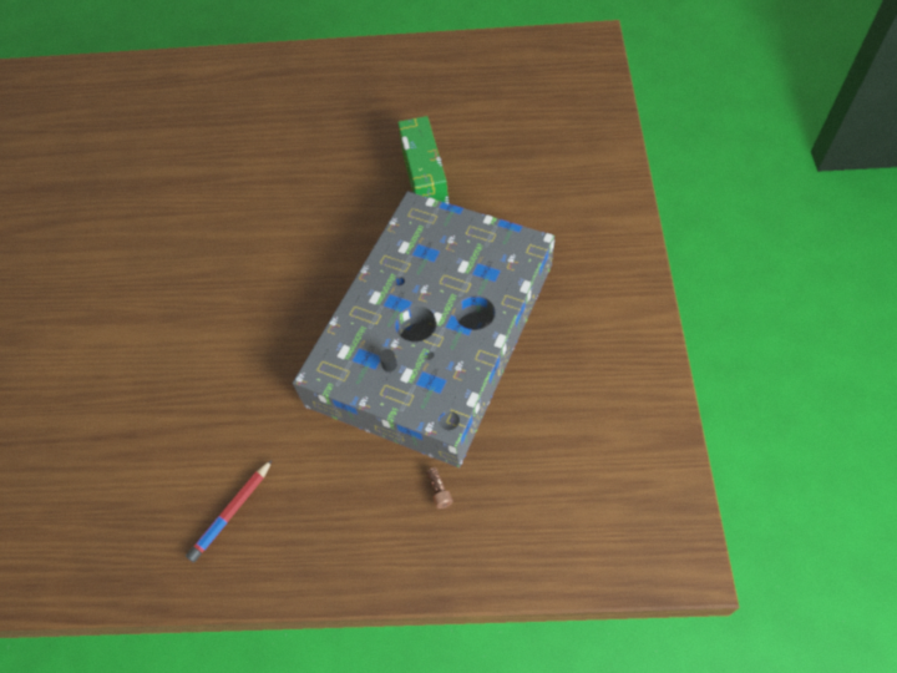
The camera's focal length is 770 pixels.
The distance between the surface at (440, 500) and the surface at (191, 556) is 17.6 centimetres.
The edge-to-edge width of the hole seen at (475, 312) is 3.1 centimetres.
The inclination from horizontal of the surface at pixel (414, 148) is 1°.
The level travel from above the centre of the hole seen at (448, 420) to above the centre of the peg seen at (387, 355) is 6.3 centimetres.
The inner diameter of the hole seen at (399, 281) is 0.9 centimetres.
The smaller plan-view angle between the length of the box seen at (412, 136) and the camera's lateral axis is 78°.
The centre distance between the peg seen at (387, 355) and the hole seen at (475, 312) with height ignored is 7.7 centimetres.
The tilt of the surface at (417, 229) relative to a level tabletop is 0°.
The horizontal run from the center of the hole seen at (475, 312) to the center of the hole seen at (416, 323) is 4.5 centimetres.
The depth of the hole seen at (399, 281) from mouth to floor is 1.1 centimetres.
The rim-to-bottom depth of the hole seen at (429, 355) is 0.3 centimetres.
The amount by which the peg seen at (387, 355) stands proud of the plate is 1.4 centimetres.
